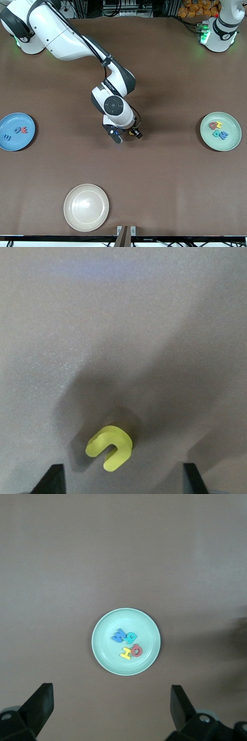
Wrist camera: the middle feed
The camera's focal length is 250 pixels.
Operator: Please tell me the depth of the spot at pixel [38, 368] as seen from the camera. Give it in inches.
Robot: 5.8 in
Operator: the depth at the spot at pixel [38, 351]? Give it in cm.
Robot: 14.5 cm
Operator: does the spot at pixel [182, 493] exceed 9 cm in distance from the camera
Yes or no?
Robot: yes
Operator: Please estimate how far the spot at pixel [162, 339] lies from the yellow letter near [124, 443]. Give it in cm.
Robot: 6.4 cm
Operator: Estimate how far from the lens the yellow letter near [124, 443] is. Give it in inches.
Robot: 5.8 in
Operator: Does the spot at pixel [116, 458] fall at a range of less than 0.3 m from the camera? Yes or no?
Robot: yes
